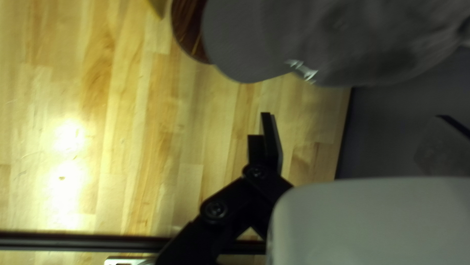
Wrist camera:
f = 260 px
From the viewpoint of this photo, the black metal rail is 44.6 cm away.
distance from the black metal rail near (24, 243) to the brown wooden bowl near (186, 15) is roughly 48.5 cm
